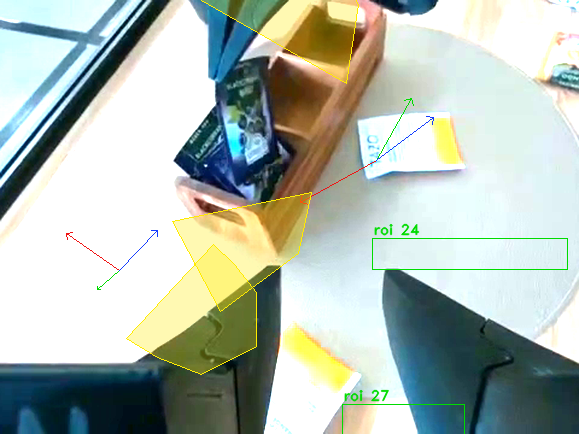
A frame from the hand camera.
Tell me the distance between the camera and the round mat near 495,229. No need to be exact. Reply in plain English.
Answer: From the lens, the round mat near 495,229 is about 0.29 m away.
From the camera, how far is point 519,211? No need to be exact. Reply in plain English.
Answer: Point 519,211 is at a depth of 0.30 m.
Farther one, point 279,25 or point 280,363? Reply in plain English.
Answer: Given point 279,25 and point 280,363, the farther one from the lens is point 279,25.
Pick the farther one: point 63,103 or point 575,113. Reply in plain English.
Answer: Depth comparison of point 63,103 and point 575,113: the farther is point 63,103.
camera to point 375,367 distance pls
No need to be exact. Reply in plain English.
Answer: Relative to the camera, point 375,367 sits at a depth of 0.26 m.
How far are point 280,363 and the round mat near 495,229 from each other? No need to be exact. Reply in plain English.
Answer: From point 280,363 to the round mat near 495,229 it is 0.19 m.
